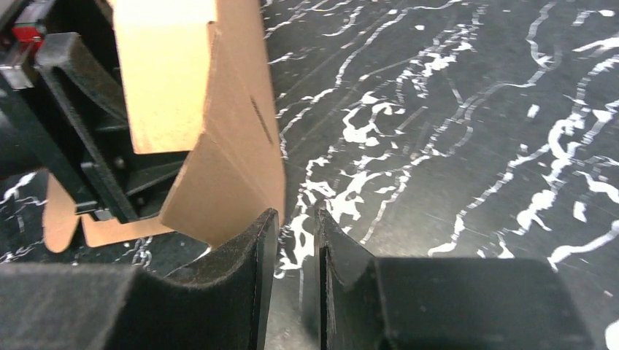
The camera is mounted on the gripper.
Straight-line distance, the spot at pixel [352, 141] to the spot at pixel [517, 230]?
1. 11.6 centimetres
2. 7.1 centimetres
1.
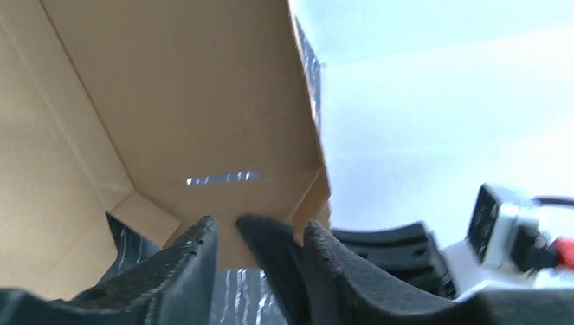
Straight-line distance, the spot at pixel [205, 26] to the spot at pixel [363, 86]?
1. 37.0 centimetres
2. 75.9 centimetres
2.
